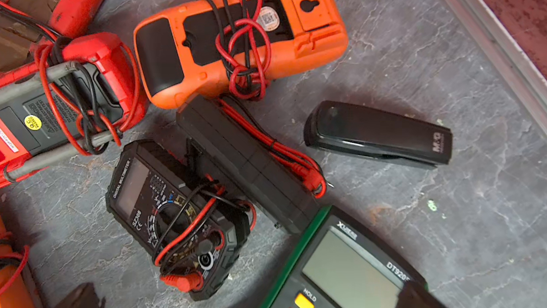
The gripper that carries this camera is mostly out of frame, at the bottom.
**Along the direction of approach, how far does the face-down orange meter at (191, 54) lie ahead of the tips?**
Roughly 6.9 in.

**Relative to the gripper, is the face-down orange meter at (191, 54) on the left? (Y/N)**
Y.

